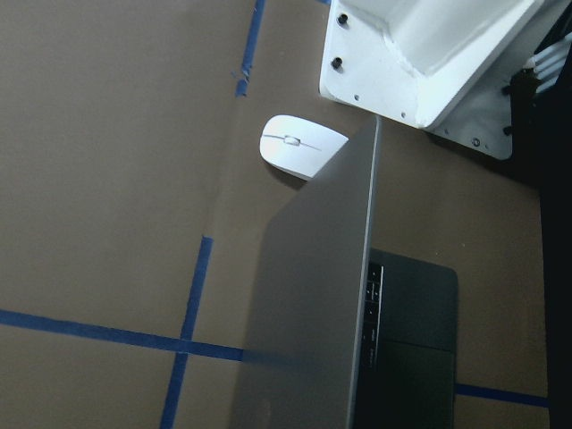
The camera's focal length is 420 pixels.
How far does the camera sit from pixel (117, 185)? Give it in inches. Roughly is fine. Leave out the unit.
14

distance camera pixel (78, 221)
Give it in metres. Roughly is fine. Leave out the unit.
0.33

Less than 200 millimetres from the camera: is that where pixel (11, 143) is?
no

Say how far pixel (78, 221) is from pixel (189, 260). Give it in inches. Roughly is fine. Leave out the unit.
4

